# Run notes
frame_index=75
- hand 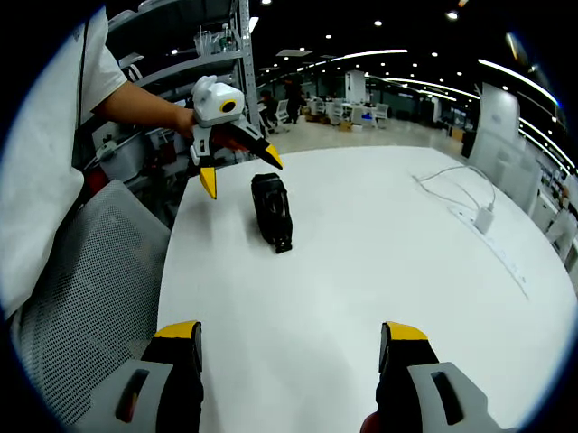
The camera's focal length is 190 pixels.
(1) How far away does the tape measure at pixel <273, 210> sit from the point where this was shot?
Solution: 25.8 centimeters
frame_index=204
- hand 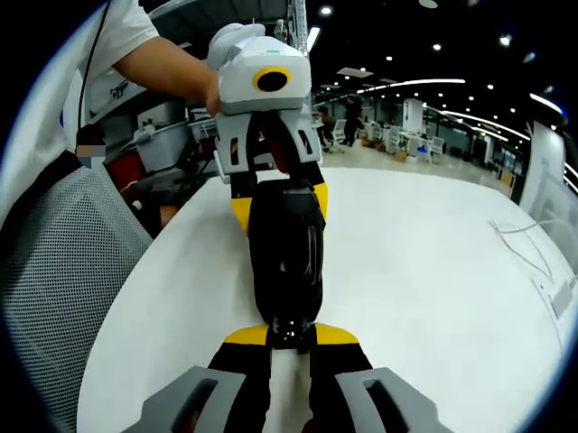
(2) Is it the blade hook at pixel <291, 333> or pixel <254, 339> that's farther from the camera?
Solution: the blade hook at pixel <291, 333>
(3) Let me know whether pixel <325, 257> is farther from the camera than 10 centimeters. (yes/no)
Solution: yes
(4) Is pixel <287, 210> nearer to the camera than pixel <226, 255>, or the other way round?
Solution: pixel <287, 210>
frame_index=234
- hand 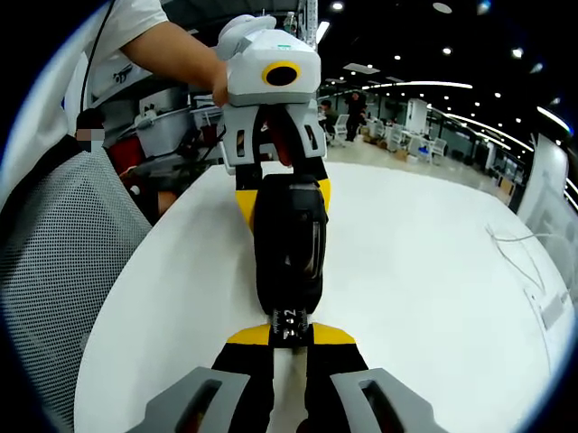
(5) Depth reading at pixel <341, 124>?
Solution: 355.7 centimeters
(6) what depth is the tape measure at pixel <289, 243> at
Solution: 11.1 centimeters
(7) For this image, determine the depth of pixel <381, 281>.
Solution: 16.0 centimeters
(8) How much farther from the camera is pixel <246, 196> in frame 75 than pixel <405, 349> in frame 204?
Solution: 30.4 centimeters
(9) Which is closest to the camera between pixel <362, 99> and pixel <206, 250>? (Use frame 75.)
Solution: pixel <206, 250>
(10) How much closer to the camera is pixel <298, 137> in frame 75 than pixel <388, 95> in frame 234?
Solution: 56.3 centimeters
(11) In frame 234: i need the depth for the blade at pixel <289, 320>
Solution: 11.7 centimeters
